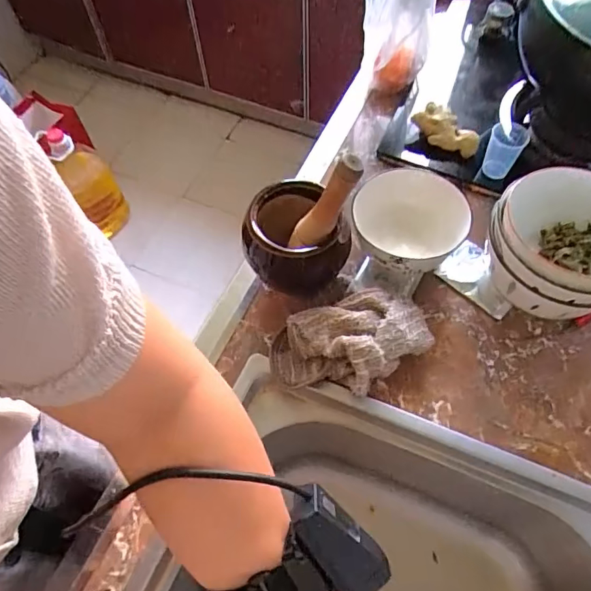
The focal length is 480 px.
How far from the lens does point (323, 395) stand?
469 millimetres

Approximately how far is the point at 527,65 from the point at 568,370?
0.397m

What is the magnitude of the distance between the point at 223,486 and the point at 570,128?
0.615 meters

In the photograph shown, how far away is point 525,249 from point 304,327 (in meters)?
0.216

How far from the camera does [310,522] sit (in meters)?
0.260

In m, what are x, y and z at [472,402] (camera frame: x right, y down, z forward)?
(0.177, 0.108, 0.468)

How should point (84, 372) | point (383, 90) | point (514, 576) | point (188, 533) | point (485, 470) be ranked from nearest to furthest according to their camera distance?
1. point (84, 372)
2. point (188, 533)
3. point (485, 470)
4. point (514, 576)
5. point (383, 90)

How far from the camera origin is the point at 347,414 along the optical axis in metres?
0.468

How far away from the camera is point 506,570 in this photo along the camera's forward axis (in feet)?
1.635

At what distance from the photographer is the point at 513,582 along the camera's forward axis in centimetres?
49.4

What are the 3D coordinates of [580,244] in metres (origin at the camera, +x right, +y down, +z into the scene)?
(0.285, -0.050, 0.469)

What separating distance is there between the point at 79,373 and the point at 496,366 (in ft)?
1.349

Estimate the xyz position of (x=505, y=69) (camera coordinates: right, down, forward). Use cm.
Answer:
(29.0, -31.0, 66.2)

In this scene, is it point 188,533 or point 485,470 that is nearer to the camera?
point 188,533

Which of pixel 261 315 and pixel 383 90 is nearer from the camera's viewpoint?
pixel 261 315

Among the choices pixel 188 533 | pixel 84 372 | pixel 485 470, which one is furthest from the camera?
pixel 485 470

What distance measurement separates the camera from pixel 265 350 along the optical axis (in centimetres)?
50.0

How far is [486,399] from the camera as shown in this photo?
470 mm

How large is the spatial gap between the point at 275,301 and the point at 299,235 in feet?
0.313

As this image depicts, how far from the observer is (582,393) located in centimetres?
47.0

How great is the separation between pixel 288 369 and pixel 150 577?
211 millimetres

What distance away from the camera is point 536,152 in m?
0.634
